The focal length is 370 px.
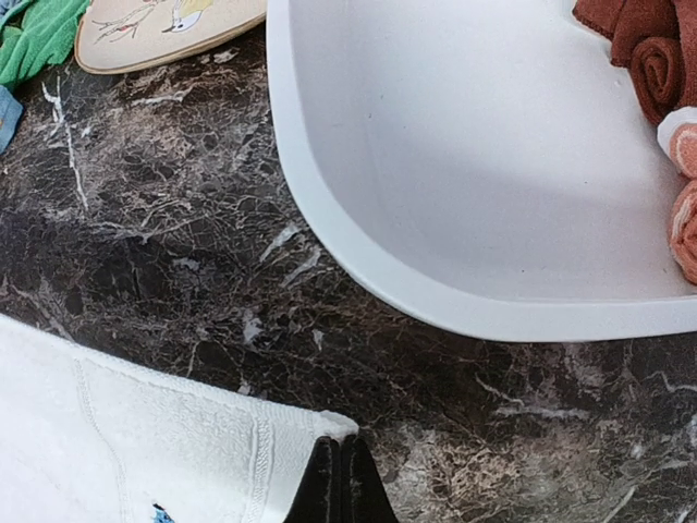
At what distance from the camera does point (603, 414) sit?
13.2 centimetres

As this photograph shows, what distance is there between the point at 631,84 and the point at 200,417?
305mm

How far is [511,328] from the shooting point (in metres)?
0.073

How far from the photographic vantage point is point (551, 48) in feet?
0.558

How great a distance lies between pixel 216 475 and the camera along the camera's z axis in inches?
6.13

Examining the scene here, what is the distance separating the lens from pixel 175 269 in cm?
17.3

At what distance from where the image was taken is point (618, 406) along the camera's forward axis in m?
0.132

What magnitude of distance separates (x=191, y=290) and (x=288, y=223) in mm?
57

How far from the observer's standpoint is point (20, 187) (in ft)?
0.675

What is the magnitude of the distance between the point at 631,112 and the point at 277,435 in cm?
25.5

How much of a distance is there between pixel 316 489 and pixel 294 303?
3.95 inches

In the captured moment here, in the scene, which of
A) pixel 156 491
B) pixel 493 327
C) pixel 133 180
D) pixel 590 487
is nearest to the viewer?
pixel 493 327

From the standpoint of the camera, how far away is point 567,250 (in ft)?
0.487

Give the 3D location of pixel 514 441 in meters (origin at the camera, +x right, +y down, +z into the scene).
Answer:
(0.076, 0.078, 0.137)

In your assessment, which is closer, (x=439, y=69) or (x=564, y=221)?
(x=564, y=221)

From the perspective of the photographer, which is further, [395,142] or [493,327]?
[395,142]

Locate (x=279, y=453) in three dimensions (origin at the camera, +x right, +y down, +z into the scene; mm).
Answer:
(-27, 87, 153)

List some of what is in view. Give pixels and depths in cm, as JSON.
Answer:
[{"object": "white towel", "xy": [131, 458], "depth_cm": 16.3}, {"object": "white tub", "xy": [436, 294], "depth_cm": 7.6}]
